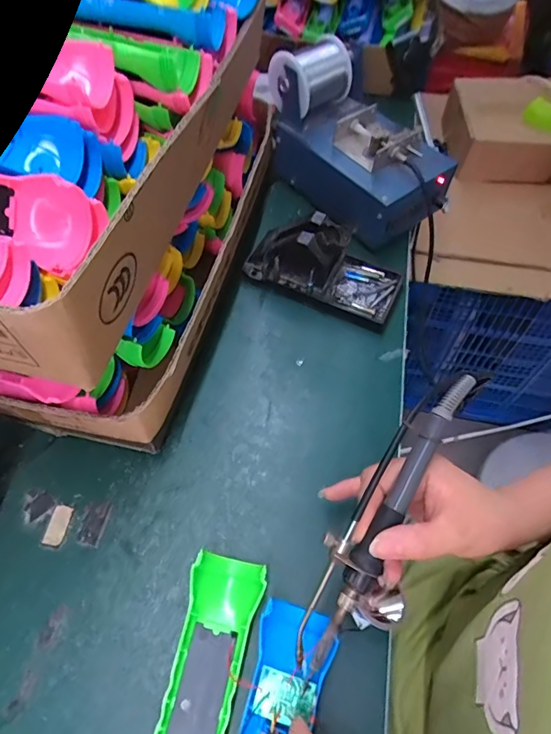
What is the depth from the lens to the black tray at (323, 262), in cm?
46.4
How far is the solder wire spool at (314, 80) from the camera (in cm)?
50.5
